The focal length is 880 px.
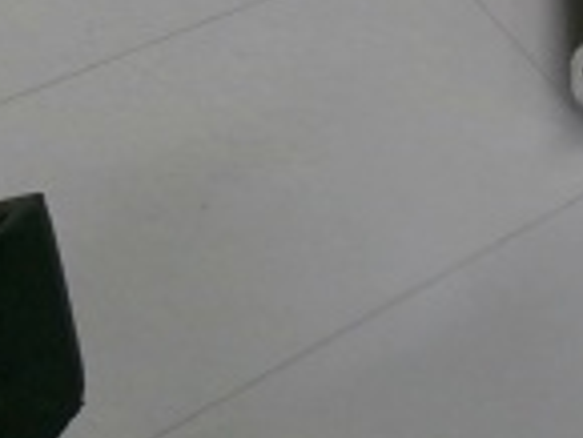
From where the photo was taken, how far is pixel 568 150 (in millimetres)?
214

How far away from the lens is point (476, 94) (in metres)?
0.224

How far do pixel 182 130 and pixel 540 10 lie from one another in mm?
103

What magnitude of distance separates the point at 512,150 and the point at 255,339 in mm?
80

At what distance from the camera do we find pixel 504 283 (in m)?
0.195

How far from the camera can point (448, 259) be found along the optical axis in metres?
0.199

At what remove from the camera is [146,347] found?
0.626ft

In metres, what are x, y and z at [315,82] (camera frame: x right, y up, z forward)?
(0.007, 0.034, 0.228)

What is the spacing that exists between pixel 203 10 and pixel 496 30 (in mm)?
78

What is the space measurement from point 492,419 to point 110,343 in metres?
0.082

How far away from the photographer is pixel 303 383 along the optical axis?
18.5 centimetres

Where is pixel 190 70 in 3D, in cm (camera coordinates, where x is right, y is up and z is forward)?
(-2.4, 3.7, 23.1)

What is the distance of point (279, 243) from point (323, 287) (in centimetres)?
1.5

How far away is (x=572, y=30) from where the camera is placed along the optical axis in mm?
218

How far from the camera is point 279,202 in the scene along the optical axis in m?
0.209

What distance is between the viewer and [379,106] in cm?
22.3

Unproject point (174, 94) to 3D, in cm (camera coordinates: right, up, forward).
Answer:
(-2.7, 3.0, 22.7)
